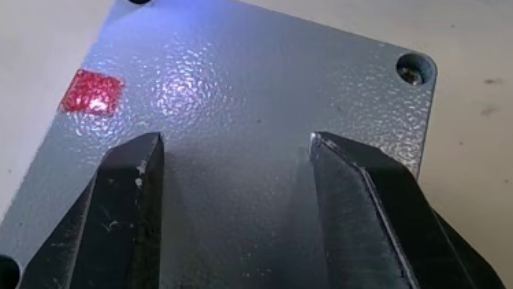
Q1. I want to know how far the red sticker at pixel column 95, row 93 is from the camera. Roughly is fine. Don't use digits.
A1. Four inches.

